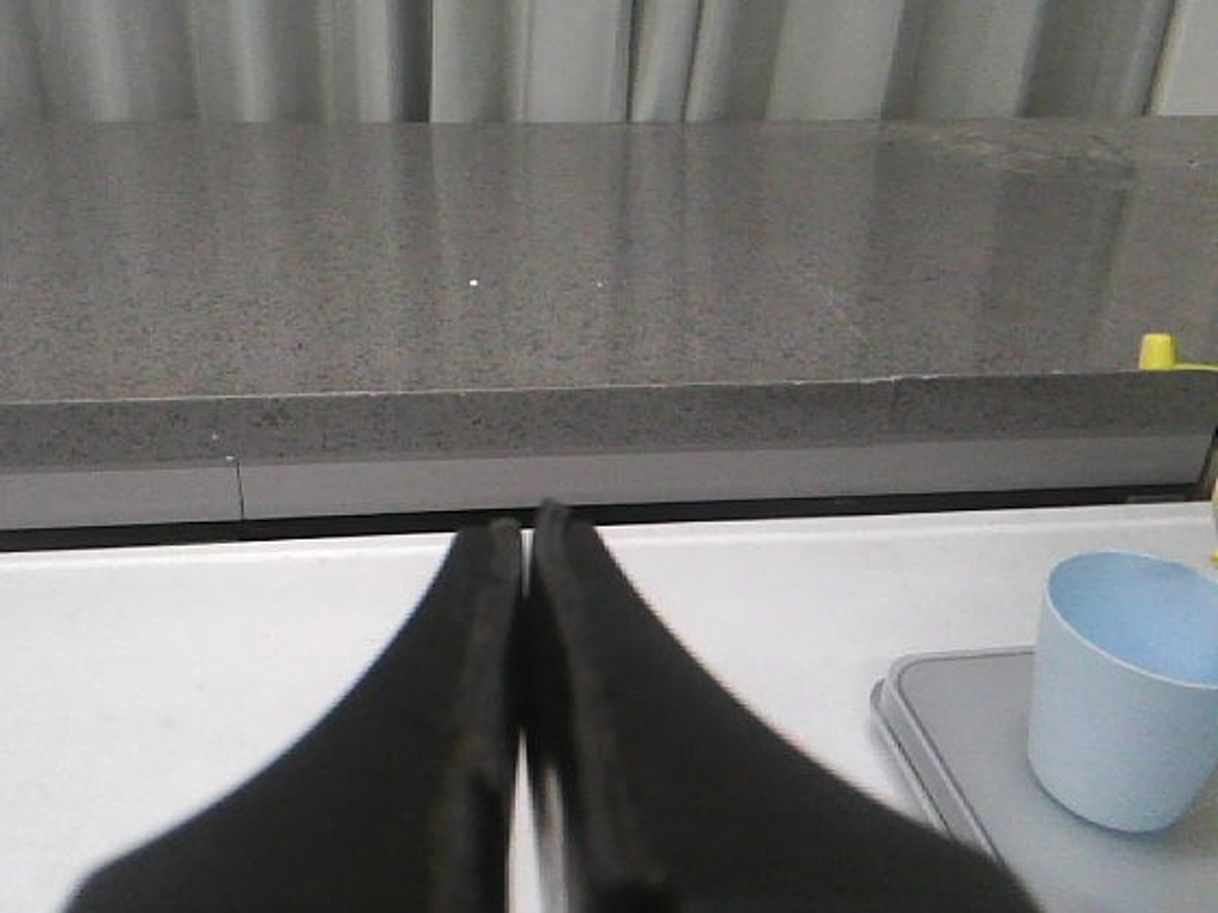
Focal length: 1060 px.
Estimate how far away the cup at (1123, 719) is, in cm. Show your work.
Actual size ≈ 10.1 cm
Endpoints: (1123, 553), (1123, 831)
Size in the image = 831 - 553 = 278 px
Distance from the camera = focal length × actual size / size in the image = 1060 × 10.1 / 278 = 38.5 cm
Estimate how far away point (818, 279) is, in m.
0.739
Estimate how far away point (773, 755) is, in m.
0.072
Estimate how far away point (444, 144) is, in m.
1.068
